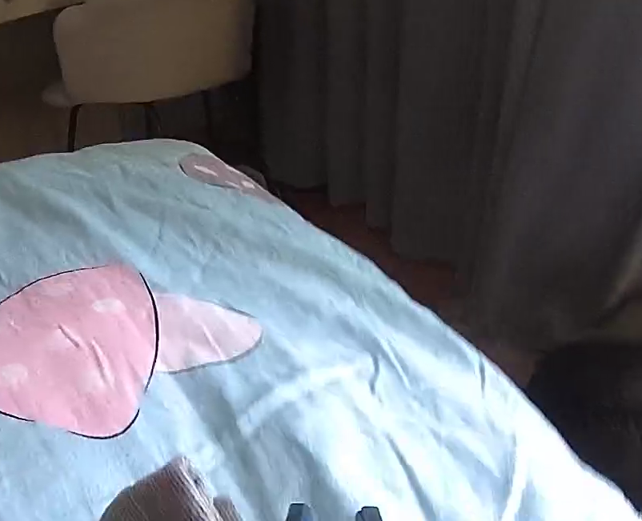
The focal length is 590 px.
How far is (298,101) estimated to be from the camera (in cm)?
142.0

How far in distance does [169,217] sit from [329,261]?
103 mm

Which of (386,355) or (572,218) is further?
(572,218)

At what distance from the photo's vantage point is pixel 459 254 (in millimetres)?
1069

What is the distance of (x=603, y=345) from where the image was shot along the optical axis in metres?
0.67

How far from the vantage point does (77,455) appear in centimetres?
19.0

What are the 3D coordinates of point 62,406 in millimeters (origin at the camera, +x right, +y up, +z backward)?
(-100, -53, -211)

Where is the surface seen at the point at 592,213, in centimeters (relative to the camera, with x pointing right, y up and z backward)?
(36.7, 7.7, -75.8)

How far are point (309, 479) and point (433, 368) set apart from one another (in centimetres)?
9.4

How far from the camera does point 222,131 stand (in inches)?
66.00

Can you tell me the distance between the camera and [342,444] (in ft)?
0.67

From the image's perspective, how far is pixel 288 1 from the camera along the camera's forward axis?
4.343 feet

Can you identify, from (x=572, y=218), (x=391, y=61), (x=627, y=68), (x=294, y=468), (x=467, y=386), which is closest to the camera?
(x=294, y=468)

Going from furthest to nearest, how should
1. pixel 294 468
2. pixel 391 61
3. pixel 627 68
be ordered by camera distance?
pixel 391 61, pixel 627 68, pixel 294 468

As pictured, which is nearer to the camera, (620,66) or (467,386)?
(467,386)

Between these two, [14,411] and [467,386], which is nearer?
[14,411]

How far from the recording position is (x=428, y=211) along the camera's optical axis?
3.597 ft

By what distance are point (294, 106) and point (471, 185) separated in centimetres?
60.0

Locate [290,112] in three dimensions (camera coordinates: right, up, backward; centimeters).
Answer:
(-7.3, 36.9, -145.3)

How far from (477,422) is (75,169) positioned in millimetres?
337

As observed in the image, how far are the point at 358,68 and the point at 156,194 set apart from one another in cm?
90.6

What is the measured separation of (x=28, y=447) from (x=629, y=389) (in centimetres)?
60.2

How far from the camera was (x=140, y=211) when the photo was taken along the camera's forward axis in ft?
1.16
